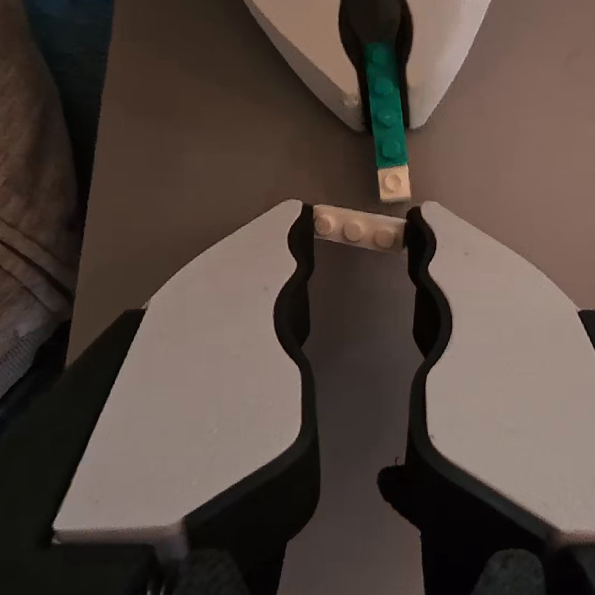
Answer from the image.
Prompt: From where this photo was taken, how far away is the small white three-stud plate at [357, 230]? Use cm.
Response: about 13.6cm

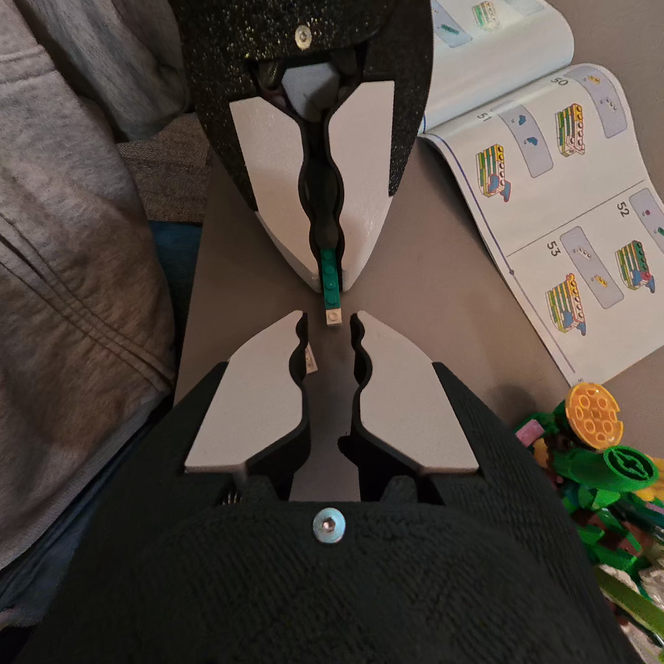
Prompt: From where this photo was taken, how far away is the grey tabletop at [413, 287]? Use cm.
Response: about 17.3cm

